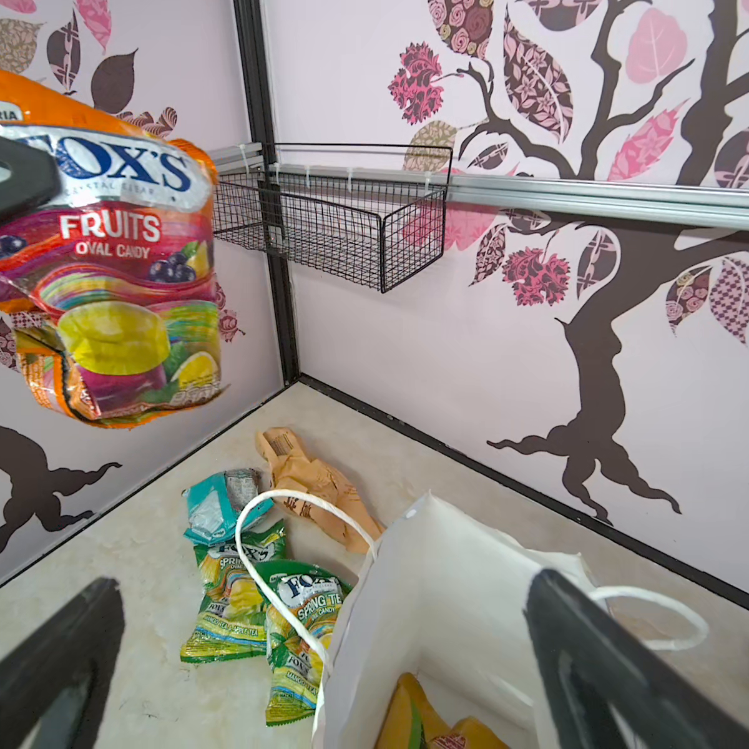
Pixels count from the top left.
A pointer held at the yellow packet seen at <416, 713> should indicate the orange fruit-candy packet seen at <104, 259>. Which way in the image does it aim horizontally, right or left?
=> left
Once the photo is flipped top to bottom, which side of the frame holds the orange fruit-candy packet seen at <104, 259>, left or right?
=> left
Moving at the same steady speed straight from the camera, which could the gripper reach last, the yellow packet seen at <416, 713> or the orange fruit-candy packet seen at <104, 259>?
=> the yellow packet
Is `depth(the yellow packet seen at <416, 713>) - depth(the orange fruit-candy packet seen at <104, 259>)` positive or negative?
=> positive
With y pointing up, when moving the mouse from the yellow packet seen at <416, 713> to the orange fruit-candy packet seen at <104, 259>, is the vertical offset negative or positive?
=> positive
